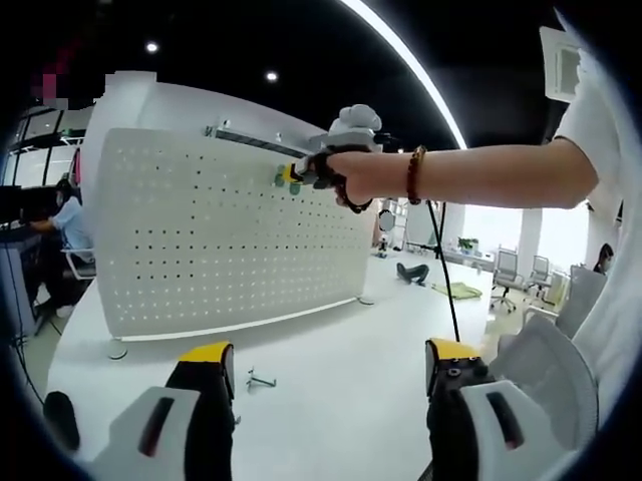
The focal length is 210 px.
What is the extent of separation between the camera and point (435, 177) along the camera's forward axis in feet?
0.585

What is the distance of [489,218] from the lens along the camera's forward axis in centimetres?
411.4

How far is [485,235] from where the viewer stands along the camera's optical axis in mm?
4168

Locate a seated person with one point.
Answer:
[68,224]

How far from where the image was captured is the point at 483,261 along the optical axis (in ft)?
8.685

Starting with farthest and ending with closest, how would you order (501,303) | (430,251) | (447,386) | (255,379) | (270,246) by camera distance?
(501,303) > (430,251) > (270,246) > (255,379) > (447,386)

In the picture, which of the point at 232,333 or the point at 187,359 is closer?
the point at 187,359

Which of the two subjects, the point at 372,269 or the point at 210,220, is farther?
the point at 372,269

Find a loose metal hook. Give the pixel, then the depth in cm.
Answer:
[259,380], 26.2 cm

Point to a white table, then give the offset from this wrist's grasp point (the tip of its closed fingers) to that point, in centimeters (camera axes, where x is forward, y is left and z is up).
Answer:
(332, 372), offset (19.4, -1.4, -16.8)

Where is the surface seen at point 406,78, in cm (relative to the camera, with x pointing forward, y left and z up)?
(200.7, -107.2, 221.5)

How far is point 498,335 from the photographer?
5.565 feet

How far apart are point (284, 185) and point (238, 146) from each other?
0.419 feet

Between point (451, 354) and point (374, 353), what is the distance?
34.5 cm

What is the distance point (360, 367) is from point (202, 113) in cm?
303.7

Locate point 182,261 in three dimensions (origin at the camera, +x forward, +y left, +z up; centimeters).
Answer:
(30.5, 24.9, -2.7)

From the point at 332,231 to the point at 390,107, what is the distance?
11.094 ft

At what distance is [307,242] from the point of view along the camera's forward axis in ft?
1.617

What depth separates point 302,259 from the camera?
0.492 metres

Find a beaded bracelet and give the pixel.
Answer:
[412,174]

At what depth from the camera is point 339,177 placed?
0.294 metres
